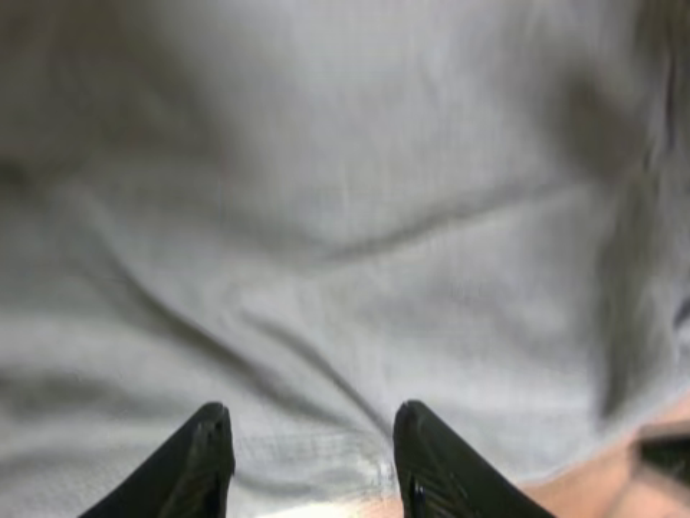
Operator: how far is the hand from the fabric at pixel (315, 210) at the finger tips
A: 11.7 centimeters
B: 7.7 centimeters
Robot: A: 11.7 centimeters
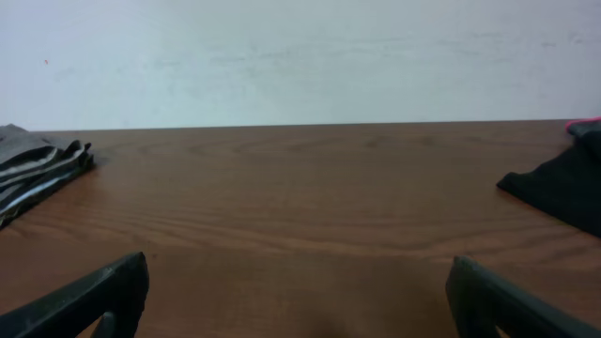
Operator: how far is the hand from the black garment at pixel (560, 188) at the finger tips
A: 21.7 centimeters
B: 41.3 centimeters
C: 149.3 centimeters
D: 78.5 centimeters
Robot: B: 41.3 centimeters
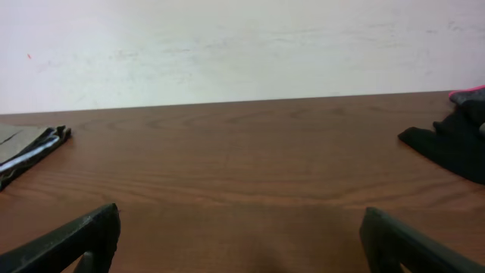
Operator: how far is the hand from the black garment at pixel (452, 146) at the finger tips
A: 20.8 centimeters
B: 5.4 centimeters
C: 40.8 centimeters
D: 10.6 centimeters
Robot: C: 40.8 centimeters
